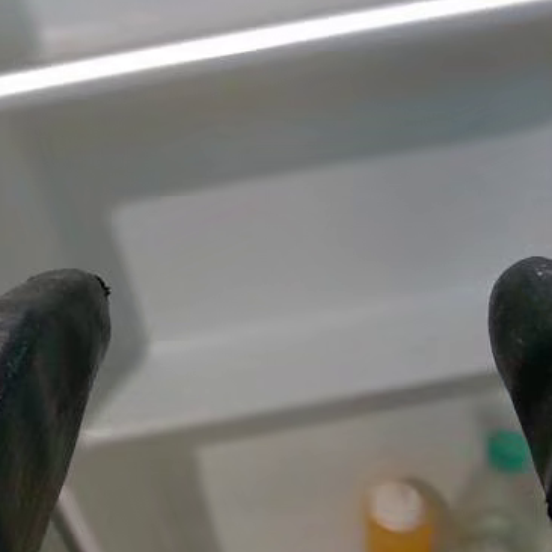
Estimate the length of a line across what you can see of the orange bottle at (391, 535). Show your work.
Actual size: about 5.6 cm
Opposite edges: (367, 535), (433, 535)
Size in pixels = 433 - 367 = 66 px
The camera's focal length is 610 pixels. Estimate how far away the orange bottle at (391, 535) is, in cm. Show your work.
Distance = focal length * actual size / size in pixels = 610 * 5.6 / 66 = 51.8 cm
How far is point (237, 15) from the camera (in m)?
0.293
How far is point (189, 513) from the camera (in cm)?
52.6
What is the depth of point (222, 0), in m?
0.291
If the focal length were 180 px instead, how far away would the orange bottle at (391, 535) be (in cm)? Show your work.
Distance = focal length * actual size / size in pixels = 180 * 5.6 / 66 = 15.3 cm
